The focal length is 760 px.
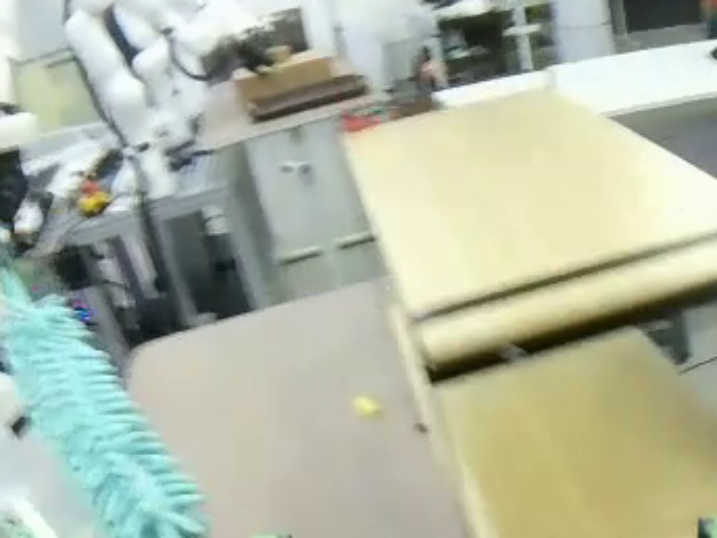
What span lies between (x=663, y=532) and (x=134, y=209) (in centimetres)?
217.8

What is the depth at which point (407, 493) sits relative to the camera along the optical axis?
0.733 meters

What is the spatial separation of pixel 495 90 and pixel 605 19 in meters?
3.530

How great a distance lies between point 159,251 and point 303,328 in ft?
4.610

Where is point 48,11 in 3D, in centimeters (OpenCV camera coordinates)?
(-272.9, -224.0, 592.3)

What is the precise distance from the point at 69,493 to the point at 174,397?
0.218 meters

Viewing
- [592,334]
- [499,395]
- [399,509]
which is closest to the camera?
[592,334]

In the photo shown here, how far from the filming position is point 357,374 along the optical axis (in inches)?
37.41

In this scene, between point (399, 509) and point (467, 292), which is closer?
point (467, 292)

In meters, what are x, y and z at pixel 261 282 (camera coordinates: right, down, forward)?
(-0.351, 0.046, 2.698)

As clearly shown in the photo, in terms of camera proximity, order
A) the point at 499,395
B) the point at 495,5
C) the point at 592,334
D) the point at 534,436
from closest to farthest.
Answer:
the point at 592,334
the point at 534,436
the point at 499,395
the point at 495,5

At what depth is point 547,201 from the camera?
45.1 cm

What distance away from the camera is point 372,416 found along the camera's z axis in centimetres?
86.5

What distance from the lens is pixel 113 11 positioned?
255.2cm

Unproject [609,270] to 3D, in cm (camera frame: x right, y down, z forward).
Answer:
(12.1, 0.0, 34.9)

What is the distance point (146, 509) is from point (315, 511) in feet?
1.035

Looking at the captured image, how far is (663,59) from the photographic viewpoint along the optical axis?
2.217m

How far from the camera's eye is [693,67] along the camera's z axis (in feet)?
6.746

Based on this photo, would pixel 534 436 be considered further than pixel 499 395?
No

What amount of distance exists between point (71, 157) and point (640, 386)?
300.4 cm

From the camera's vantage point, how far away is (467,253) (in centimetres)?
41.2

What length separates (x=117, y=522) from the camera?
468 millimetres

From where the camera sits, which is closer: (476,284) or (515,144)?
(476,284)
